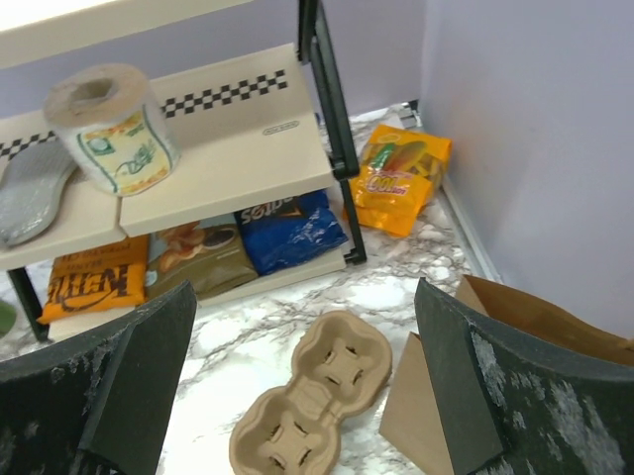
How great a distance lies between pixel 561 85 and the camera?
1.212ft

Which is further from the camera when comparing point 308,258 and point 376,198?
point 376,198

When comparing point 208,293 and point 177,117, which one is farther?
point 208,293

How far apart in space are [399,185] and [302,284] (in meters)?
0.209

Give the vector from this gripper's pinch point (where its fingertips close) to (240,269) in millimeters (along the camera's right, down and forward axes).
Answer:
(-107, 23, 407)

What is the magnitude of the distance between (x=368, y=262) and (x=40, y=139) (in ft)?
1.575

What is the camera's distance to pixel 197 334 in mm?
579

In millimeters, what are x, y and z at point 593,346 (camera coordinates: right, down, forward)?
(162, 63, 227)

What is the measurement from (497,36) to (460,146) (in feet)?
0.656

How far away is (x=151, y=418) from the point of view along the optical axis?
109mm

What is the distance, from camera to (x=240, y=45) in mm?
625

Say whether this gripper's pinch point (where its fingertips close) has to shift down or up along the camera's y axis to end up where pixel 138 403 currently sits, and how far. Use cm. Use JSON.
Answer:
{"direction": "down", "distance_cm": 2.4}

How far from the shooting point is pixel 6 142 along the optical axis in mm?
506

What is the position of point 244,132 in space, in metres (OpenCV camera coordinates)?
(-0.088, -0.126, 0.454)

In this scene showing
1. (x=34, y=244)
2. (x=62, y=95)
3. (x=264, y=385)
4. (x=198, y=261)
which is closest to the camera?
(x=62, y=95)

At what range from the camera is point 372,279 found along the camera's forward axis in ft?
1.918

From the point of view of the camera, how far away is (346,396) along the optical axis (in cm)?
46.0

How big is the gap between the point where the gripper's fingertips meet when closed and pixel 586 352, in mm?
192

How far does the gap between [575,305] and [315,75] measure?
1.252 ft

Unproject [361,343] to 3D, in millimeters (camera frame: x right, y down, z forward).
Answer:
(51, 127, 475)

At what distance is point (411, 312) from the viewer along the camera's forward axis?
1.810 feet

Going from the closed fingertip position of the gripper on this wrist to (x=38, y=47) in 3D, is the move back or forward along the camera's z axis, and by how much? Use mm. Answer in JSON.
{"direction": "forward", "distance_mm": 90}

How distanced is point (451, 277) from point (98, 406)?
54.3 centimetres

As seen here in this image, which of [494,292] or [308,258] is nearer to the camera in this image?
[494,292]

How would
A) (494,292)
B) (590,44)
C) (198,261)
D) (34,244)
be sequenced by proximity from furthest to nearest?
1. (198,261)
2. (34,244)
3. (590,44)
4. (494,292)

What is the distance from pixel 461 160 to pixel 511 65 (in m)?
0.213

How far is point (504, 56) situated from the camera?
1.464 ft
